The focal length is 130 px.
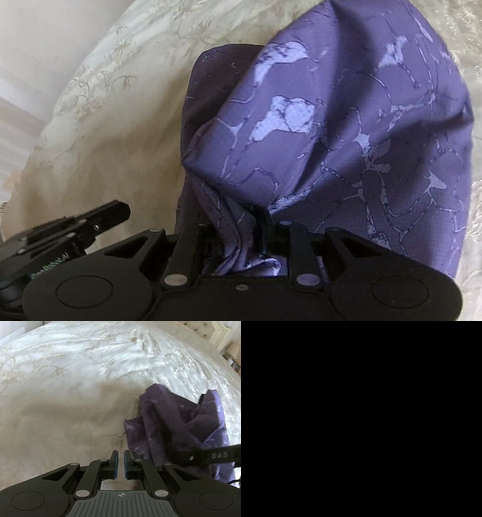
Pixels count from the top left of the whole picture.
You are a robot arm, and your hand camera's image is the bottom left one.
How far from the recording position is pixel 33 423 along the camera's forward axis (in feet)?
0.697

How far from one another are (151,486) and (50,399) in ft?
0.839

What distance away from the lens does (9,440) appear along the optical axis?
0.181 meters

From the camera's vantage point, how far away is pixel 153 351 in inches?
20.08

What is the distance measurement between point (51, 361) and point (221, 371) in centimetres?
99.8

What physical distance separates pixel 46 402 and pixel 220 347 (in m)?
2.068

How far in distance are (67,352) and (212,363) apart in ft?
3.035

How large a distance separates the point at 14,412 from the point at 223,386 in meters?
0.873

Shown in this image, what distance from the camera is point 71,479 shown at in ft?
0.243

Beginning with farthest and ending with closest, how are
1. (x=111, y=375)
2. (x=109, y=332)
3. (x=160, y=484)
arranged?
(x=109, y=332)
(x=111, y=375)
(x=160, y=484)

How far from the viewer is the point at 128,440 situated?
0.798 feet

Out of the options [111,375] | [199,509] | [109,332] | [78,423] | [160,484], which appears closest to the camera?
[199,509]

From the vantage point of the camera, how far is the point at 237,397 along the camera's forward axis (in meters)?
0.539

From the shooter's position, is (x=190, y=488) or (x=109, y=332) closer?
(x=190, y=488)

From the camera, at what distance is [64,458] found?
200 millimetres

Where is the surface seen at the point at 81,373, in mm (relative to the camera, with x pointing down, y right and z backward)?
(-113, -96, -308)

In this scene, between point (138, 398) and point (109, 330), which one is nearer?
point (138, 398)

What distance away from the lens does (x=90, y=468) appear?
0.283 feet

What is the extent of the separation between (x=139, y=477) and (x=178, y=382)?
0.404 metres

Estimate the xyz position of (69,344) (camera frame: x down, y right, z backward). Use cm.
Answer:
(-24.1, -16.5, -36.4)

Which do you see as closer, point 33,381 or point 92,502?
point 92,502

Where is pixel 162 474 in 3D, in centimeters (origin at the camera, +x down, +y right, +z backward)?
(3.9, 3.0, -8.6)

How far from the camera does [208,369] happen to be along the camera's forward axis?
628mm
